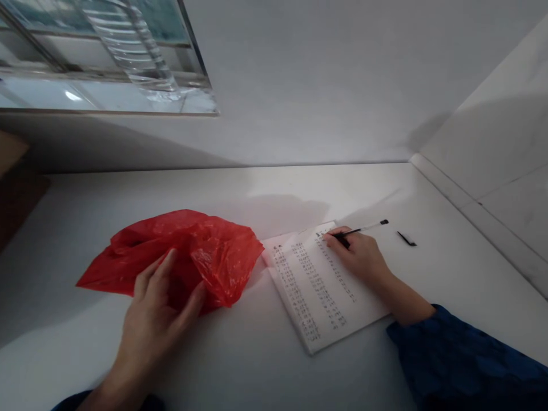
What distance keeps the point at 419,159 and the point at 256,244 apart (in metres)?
0.570

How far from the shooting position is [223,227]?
26.5 cm

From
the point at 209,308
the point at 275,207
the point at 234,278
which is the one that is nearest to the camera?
the point at 234,278

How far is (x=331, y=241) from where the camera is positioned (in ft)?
0.968

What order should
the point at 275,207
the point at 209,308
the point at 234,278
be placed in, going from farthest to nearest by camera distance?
the point at 275,207 > the point at 209,308 > the point at 234,278

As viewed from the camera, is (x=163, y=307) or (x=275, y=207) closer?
(x=163, y=307)

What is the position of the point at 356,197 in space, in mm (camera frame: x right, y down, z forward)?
(200, -26, 405)

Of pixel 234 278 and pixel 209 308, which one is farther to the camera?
pixel 209 308

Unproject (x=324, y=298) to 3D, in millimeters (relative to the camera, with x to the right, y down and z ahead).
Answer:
(77, 188, 265)

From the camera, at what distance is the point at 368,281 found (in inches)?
9.80

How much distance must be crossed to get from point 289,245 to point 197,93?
42.8cm

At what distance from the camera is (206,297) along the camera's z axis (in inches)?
10.04

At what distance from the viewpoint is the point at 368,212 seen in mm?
371

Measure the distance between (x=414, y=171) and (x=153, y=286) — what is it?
66.7 cm

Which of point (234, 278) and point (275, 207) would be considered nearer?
point (234, 278)

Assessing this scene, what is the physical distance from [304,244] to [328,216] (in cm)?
9.7

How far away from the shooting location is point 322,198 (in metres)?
0.408

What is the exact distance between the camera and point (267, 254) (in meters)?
0.316

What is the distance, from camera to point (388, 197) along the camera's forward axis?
0.402 m

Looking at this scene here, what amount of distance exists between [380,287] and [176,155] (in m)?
0.496

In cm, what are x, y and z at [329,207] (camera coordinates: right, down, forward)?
(12.4, 0.7, 38.8)

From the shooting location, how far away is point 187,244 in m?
0.294

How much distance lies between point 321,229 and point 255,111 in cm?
31.9
